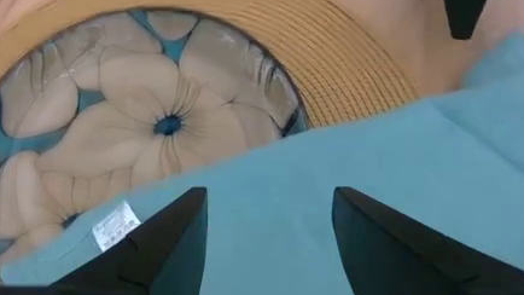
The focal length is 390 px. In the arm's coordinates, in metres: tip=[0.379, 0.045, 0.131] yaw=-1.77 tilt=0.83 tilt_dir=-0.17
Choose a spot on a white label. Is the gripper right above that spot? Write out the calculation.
White label: at (118, 223)
Spot straight below the gripper: (260, 265)
Error right in the picture ~ -0.080 m
Error up in the picture ~ 0.023 m
Picture right, in the arm's axes = (cos(yaw), sin(yaw)) = (cos(-1.77), sin(-1.77)) = (-0.198, -0.980)
Picture up, in the arm's axes = (-sin(yaw), cos(yaw)) = (0.980, -0.198)
Move = error right * picture right + error up * picture up = -0.080 * (-0.198, -0.980) + 0.023 * (0.980, -0.198) = (0.038, 0.074) m
Target = tip + move = (0.379, 0.045) + (0.038, 0.074) = (0.417, 0.119) m
Length of the move = sqrt(0.038**2 + 0.074**2) = 0.083 m
Lined up (within 0.02 m)? 0.083 >= 0.02, so no
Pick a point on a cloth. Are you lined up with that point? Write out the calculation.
Cloth: at (489, 160)
Spot straight below the gripper: (260, 265)
Error right in the picture ~ 0.126 m
Error up in the picture ~ 0.050 m
Picture right, in the arm's axes = (cos(yaw), sin(yaw)) = (cos(-1.77), sin(-1.77)) = (-0.198, -0.980)
Picture up, in the arm's axes = (-sin(yaw), cos(yaw)) = (0.980, -0.198)
Move = error right * picture right + error up * picture up = 0.126 * (-0.198, -0.980) + 0.050 * (0.980, -0.198) = (0.024, -0.133) m
Target = tip + move = (0.379, 0.045) + (0.024, -0.133) = (0.403, -0.088) m
Length of the move = sqrt(0.024**2 + (-0.133)**2) = 0.135 m
Lined up (within 0.02 m)? 0.135 >= 0.02, so no
